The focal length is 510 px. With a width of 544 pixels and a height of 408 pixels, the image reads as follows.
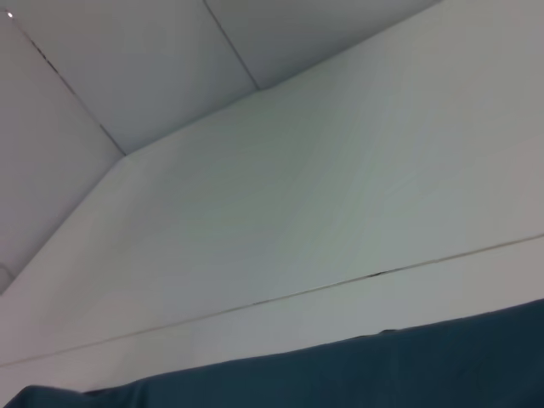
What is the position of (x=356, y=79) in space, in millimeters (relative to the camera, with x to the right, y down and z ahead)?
(115, -183, 745)

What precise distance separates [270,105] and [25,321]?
1.640 feet

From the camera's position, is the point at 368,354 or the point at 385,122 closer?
the point at 368,354

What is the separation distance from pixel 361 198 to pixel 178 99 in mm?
676

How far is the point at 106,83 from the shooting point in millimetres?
1089

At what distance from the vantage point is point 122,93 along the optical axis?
109.1 centimetres

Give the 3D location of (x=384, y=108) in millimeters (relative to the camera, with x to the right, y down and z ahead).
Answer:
(128, -116, 613)

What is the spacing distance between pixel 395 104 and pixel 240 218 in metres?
0.225

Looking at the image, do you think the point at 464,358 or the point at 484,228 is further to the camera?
the point at 484,228

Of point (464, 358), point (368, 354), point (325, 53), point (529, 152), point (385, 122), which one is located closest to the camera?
point (464, 358)

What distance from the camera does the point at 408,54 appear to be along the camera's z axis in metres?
0.707

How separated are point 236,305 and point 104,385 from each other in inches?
5.70

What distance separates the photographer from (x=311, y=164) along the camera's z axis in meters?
0.602

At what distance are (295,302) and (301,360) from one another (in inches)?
2.52

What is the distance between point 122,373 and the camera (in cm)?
47.4

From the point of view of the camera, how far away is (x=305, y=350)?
1.190ft

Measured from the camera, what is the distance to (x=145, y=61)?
1030 millimetres

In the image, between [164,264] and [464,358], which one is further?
[164,264]

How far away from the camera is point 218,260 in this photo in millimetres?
543

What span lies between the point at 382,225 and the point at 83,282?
46.1 centimetres

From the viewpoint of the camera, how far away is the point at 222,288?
0.495 meters

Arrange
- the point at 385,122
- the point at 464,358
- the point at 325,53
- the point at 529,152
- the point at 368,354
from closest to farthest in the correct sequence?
the point at 464,358
the point at 368,354
the point at 529,152
the point at 385,122
the point at 325,53

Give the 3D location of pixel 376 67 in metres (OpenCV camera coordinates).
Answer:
(0.142, -0.197, 0.736)
